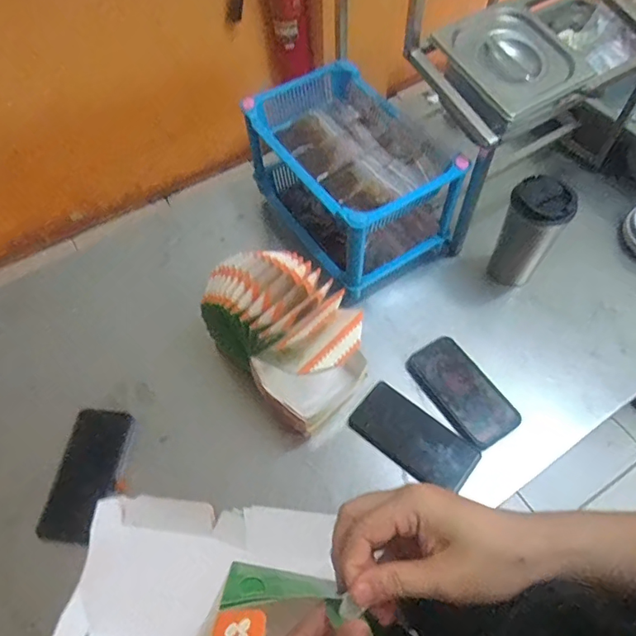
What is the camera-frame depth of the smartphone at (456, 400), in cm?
69.1
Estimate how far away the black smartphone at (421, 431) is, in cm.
66.2
